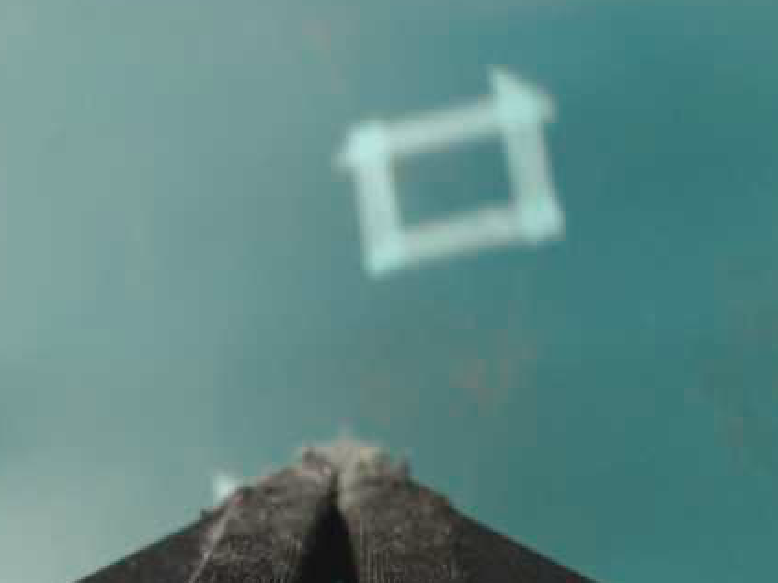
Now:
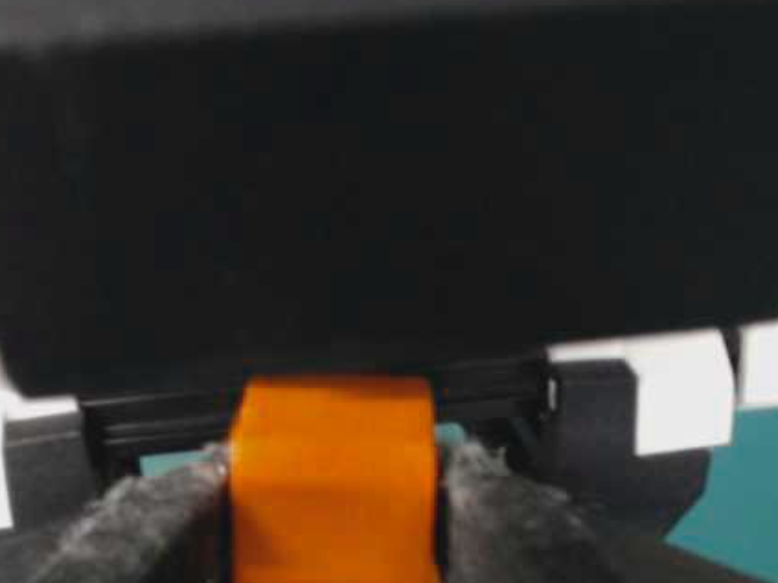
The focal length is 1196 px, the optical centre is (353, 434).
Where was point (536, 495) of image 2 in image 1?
on the gripper
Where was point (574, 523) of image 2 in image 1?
on the gripper
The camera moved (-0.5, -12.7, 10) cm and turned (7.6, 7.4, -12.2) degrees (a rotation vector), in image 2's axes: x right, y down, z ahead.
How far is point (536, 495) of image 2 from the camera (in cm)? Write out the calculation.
In image 1: it moves with the camera, so can't triangulate
Depth ≈ 13.2 cm
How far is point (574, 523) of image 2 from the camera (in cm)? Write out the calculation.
In image 1: it moves with the camera, so can't triangulate
Depth ≈ 12.0 cm
